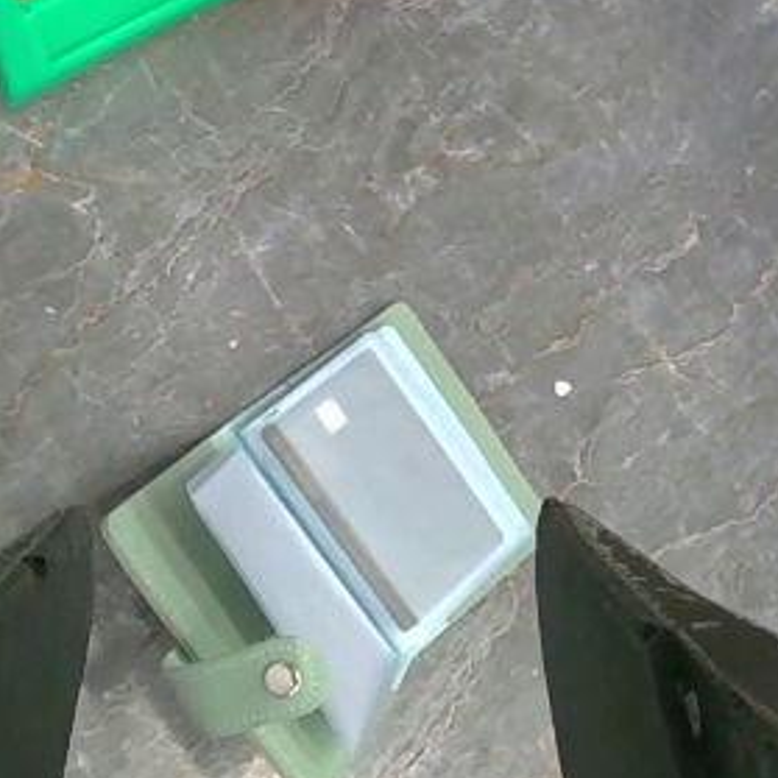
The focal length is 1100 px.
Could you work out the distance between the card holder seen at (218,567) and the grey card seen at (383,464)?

0.074 m.

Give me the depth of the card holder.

0.338 m.

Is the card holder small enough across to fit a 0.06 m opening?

No.

